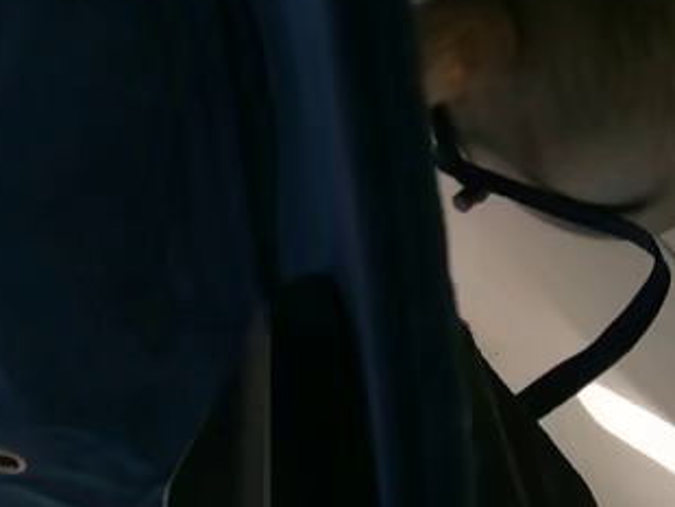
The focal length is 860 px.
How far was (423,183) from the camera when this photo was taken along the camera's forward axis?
0.210 ft

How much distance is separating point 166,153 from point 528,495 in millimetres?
77

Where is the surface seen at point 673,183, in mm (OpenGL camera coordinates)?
(96, 20, -256)

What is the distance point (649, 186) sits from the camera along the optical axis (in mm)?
262

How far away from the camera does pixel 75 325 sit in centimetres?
13.3

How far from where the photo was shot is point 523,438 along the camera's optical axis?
0.073 metres

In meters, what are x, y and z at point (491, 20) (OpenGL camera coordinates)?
(0.048, 0.073, -0.272)

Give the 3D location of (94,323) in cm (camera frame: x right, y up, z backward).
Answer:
(-3.8, -1.1, -13.3)

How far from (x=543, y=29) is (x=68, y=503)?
0.193 meters

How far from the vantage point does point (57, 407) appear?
0.455ft

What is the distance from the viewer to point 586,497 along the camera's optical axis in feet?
0.235

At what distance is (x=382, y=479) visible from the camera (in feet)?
0.217

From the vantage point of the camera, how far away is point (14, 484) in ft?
0.511

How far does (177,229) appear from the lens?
129 mm

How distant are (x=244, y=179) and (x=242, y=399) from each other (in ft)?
0.192
